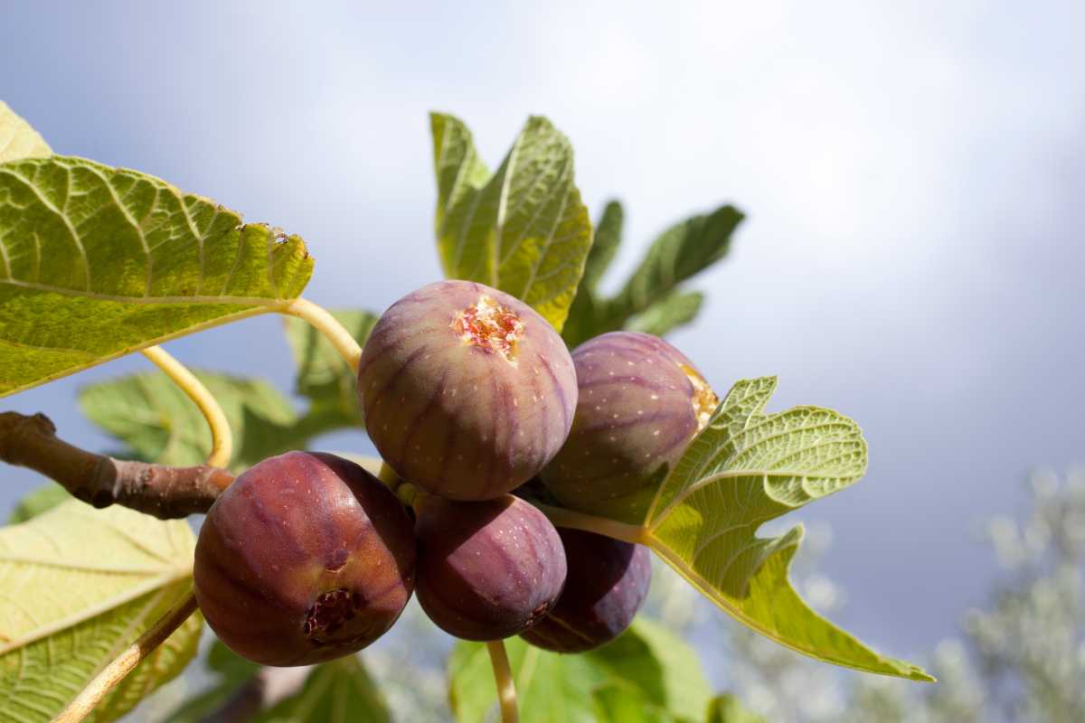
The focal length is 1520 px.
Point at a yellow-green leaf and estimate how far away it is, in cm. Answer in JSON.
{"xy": [753, 496], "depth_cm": 36.7}
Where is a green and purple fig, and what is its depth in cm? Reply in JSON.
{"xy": [467, 389], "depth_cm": 32.8}
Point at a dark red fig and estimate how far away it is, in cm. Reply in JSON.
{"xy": [304, 560], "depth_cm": 31.9}
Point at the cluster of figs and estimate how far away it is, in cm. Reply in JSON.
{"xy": [463, 472], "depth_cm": 33.3}
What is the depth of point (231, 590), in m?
0.323
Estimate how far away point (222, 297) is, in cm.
36.0
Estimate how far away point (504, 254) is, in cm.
44.6
